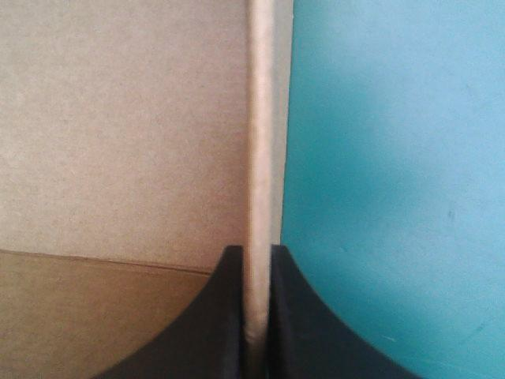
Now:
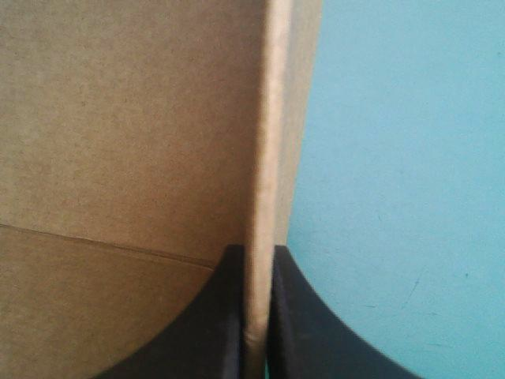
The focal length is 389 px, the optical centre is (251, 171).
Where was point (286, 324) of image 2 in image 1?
on the gripper
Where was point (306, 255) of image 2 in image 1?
[281, 237]
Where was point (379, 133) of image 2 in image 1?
[469, 49]
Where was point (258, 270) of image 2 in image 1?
moved
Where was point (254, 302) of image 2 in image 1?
moved
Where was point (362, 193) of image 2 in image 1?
[401, 158]
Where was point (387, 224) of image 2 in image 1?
[430, 220]
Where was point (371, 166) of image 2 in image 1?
[432, 112]
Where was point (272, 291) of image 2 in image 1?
on the gripper
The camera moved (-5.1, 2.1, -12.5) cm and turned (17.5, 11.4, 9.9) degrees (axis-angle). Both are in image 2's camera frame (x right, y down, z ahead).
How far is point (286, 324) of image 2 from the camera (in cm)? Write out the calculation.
Match in image 1: it moves with the camera, so can't triangulate
Depth by eye ≈ 7.7 cm
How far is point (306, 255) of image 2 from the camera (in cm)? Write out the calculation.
Match in image 1: (281, 237)
Lens distortion: small
Without the rotation = (281, 237) rotated by (-17.5, -11.4, -9.9) degrees = (225, 370)
Disparity in y = 370 − 255 = 115 px
Pixels from centre = 370 − 171 = 199 px
Depth = (focal length × move down − pixels from centre × move ahead) ÷ disparity = (389 × 2.1 − 199 × (-12.5)) ÷ 115 = (816.9 − (-2487.5)) ÷ 115 = 3304.4 ÷ 115 = 28.7 cm
